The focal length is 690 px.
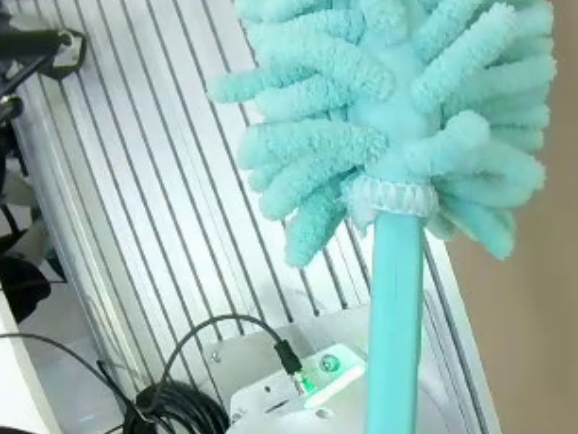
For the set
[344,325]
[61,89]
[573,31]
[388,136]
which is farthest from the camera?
[61,89]

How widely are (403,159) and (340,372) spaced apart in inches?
16.87

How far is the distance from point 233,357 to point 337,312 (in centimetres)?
12.2

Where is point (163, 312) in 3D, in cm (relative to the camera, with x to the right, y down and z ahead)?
(-12.0, 8.9, 64.6)

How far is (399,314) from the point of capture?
11.6 centimetres

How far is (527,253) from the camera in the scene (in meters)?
0.349

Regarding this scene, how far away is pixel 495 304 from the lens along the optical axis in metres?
0.365

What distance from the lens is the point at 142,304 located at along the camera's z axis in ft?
2.157

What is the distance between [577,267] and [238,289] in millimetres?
318

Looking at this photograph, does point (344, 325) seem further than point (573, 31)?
Yes

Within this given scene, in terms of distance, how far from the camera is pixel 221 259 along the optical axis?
1.930ft

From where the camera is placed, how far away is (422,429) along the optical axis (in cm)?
49.8

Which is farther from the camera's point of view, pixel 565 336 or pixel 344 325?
pixel 344 325

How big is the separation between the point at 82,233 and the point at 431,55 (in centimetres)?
61.0

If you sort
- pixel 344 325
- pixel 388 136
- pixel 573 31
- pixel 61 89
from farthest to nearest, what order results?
pixel 61 89 > pixel 344 325 > pixel 573 31 > pixel 388 136

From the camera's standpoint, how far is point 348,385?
19.83 inches

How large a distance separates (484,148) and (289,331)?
46.7 cm

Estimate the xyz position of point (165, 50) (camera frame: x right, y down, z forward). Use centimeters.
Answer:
(-10.4, -14.3, 56.8)

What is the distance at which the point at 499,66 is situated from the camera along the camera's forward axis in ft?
0.400

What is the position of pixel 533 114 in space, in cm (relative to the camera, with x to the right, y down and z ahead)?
(4.7, -2.1, 12.7)

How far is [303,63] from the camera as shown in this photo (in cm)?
12.3
